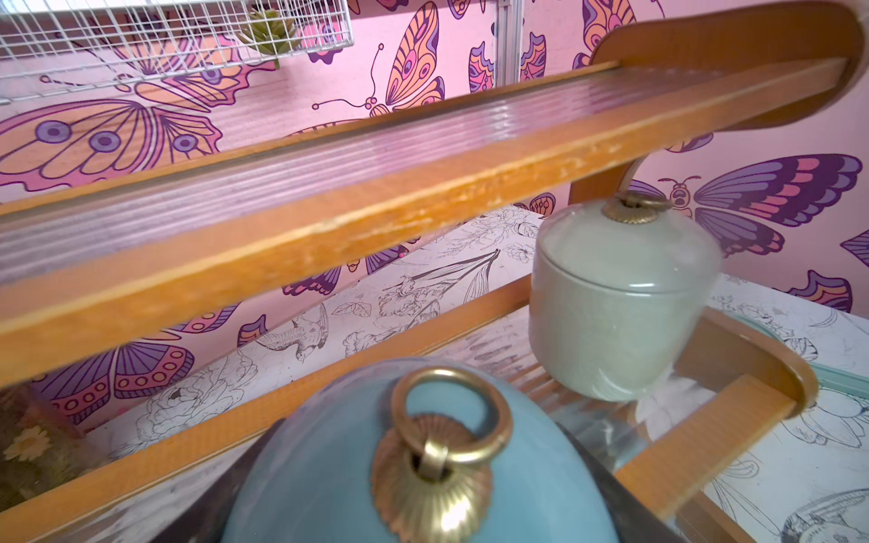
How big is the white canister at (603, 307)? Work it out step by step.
Physical size ~ 9.9 cm
Edge pixels: (568, 387), (654, 195)
Size in the image = sqrt((654 - 568)**2 + (387 - 195)**2) = 210 px
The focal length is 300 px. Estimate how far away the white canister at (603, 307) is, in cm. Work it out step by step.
Distance = focal length * physical size / size in the image = 300 * 9.9 / 210 = 14.1 cm
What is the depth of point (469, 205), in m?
0.07
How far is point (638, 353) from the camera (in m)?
0.14
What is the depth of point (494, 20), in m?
0.58
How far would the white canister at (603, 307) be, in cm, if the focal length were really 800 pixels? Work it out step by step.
Distance = focal length * physical size / size in the image = 800 * 9.9 / 210 = 37.7 cm
